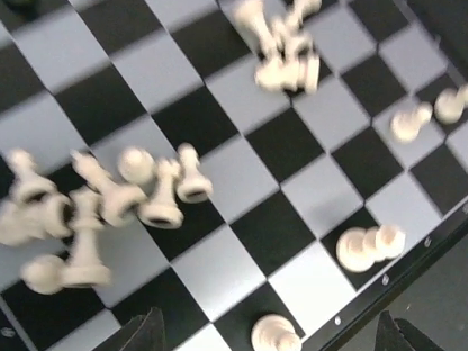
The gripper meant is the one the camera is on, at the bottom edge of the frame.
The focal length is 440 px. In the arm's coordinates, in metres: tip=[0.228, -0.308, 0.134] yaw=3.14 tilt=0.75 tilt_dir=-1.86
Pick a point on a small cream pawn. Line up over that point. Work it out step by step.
Small cream pawn: at (194, 188)
Going straight down, the gripper lands at: (214, 323)
Error right in the image ~ -0.013 m
Error up in the image ~ 0.057 m
Image right, in the arm's axes = (cos(yaw), sin(yaw)) = (cos(3.14), sin(3.14)) = (-1.000, 0.002)
Image up, in the arm's axes = (-sin(yaw), cos(yaw)) = (-0.002, -1.000)
Move = error right * image right + error up * image up = -0.013 * (-1.000, 0.002) + 0.057 * (-0.002, -1.000) = (0.013, -0.057) m
Target = tip + move = (0.228, -0.308) + (0.013, -0.057) = (0.241, -0.365) m
Distance to move = sqrt(0.013**2 + (-0.057)**2) = 0.058 m
Already lined up (within 0.02 m)? 0.058 >= 0.02, so no
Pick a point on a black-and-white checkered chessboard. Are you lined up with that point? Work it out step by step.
Black-and-white checkered chessboard: at (134, 56)
Going straight down, the gripper lands at: (214, 323)
Error right in the image ~ -0.044 m
Error up in the image ~ 0.123 m
Image right, in the arm's axes = (cos(yaw), sin(yaw)) = (cos(3.14), sin(3.14)) = (-1.000, 0.002)
Image up, in the arm's axes = (-sin(yaw), cos(yaw)) = (-0.002, -1.000)
Move = error right * image right + error up * image up = -0.044 * (-1.000, 0.002) + 0.123 * (-0.002, -1.000) = (0.044, -0.123) m
Target = tip + move = (0.228, -0.308) + (0.044, -0.123) = (0.272, -0.431) m
Distance to move = sqrt(0.044**2 + (-0.123)**2) = 0.131 m
Lined up (within 0.02 m)? 0.131 >= 0.02, so no
